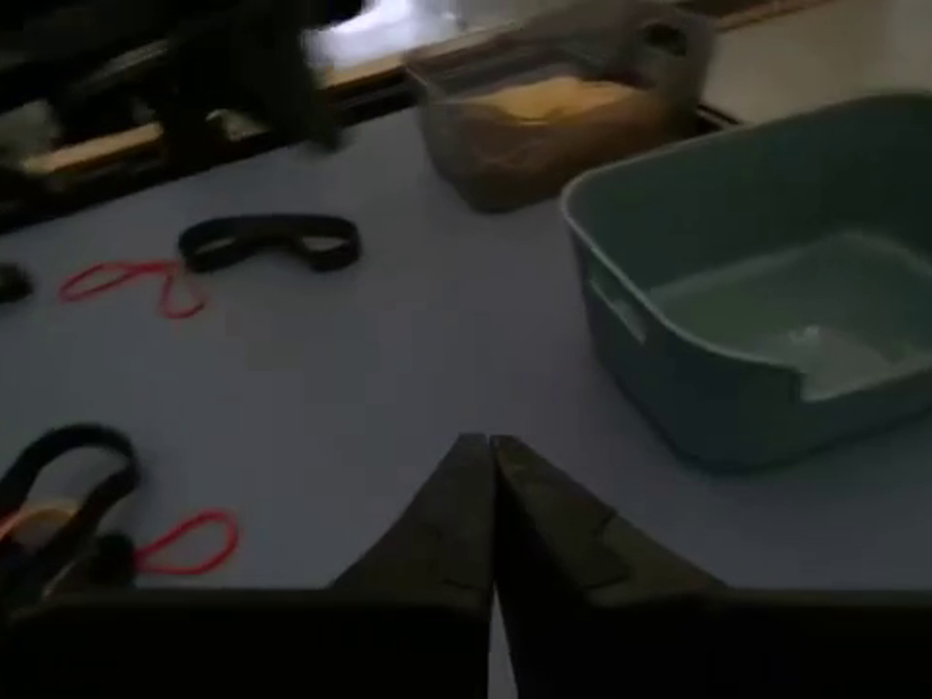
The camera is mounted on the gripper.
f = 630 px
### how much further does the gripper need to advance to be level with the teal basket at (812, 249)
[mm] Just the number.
249

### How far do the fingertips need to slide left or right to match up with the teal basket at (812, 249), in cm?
20 right

